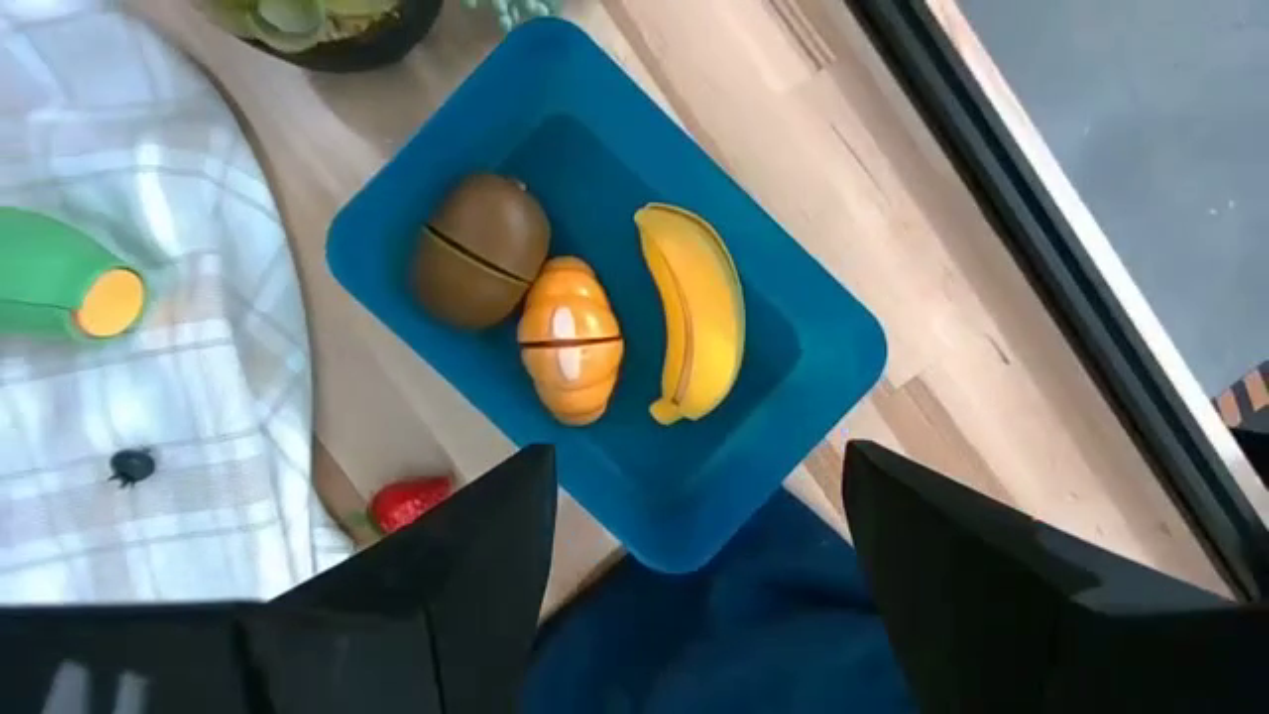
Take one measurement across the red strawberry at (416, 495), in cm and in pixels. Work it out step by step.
True size: about 3.7 cm
Opposite edges: (371, 518), (449, 479)
Size in pixels = sqrt((449 - 371)^2 + (518 - 479)^2) = 87 px
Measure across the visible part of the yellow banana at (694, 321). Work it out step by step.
True size: about 8.9 cm
Opposite edges: (685, 210), (702, 415)
Size in pixels = sqrt((702 - 685)^2 + (415 - 210)^2) = 206 px
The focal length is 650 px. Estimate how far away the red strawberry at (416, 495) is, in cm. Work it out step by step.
Depth = focal length * true size / size in pixels = 650 * 3.7 / 87 = 27.6 cm
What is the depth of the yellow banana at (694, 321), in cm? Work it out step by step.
Depth = focal length * true size / size in pixels = 650 * 8.9 / 206 = 28.1 cm
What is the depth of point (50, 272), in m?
0.232
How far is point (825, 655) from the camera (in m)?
0.285
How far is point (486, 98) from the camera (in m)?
0.247
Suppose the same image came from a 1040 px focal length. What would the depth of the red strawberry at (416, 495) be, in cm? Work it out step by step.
Depth = focal length * true size / size in pixels = 1040 * 3.7 / 87 = 44.2 cm
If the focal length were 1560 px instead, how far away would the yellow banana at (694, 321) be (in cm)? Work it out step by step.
Depth = focal length * true size / size in pixels = 1560 * 8.9 / 206 = 67.4 cm
